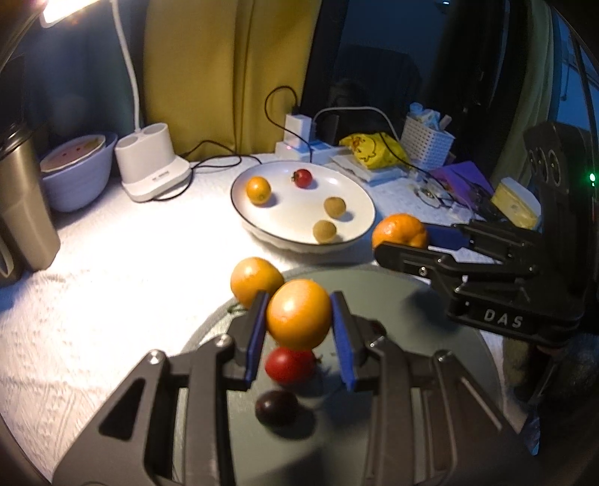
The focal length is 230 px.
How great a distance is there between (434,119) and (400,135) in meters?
0.162

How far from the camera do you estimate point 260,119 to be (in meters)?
0.360

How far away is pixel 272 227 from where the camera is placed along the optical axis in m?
0.257

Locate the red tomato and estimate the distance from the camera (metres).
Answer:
(290,366), 0.131 metres

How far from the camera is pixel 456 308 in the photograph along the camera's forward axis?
8.7 centimetres

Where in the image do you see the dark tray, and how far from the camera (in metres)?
(430, 340), 0.180 metres

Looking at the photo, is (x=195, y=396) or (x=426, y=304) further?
(x=426, y=304)

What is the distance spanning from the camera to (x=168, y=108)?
27.3 cm

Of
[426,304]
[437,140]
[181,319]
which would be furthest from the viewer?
[437,140]

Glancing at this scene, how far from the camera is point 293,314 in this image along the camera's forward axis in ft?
0.325

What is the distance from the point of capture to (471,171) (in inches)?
17.30

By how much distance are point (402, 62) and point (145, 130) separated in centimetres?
66.6

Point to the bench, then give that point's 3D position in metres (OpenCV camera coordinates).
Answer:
(112, 299), at (-0.173, 0.054, 0.156)

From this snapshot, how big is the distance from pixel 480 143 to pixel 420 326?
988mm

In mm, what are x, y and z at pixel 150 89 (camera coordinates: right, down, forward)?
(-224, -231, 235)

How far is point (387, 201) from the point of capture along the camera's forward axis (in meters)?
0.351

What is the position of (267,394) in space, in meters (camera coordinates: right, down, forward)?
(-0.019, 0.095, 0.118)

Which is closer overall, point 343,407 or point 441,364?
point 441,364

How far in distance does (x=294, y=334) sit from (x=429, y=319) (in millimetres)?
173

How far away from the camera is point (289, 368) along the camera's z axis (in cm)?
13.0
